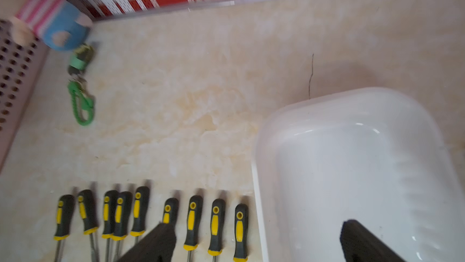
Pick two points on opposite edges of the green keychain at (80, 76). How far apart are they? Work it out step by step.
Actual size ≈ 14.0 cm
Edge pixels: (80, 124), (81, 45)
Size in the image = √((81 − 80)² + (124 − 45)²) = 79 px
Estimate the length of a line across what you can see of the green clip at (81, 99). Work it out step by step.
Actual size ≈ 8.7 cm
Edge pixels: (77, 80), (87, 125)
Size in the image = √((87 − 77)² + (125 − 80)²) = 46 px
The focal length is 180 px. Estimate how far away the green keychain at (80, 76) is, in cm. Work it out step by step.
Depth = focal length × actual size / size in the image = 180 × 14.0 / 79 = 31.9 cm
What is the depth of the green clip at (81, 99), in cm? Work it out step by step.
Depth = focal length × actual size / size in the image = 180 × 8.7 / 46 = 34.0 cm
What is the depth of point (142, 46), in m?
0.339
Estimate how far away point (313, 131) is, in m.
0.238
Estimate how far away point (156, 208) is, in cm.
26.3
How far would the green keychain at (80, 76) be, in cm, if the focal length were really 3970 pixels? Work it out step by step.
Depth = focal length × actual size / size in the image = 3970 × 14.0 / 79 = 703.5 cm
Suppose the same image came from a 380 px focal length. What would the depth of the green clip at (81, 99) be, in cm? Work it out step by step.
Depth = focal length × actual size / size in the image = 380 × 8.7 / 46 = 71.9 cm
